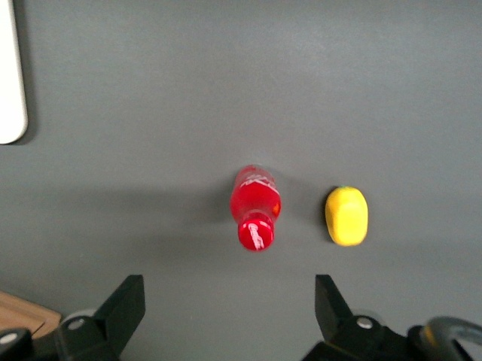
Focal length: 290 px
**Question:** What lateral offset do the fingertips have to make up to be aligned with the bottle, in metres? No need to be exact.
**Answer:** 0.02 meters right.

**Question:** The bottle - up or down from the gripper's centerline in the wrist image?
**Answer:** Up.

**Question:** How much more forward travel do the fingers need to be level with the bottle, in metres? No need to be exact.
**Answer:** 0.11 meters.

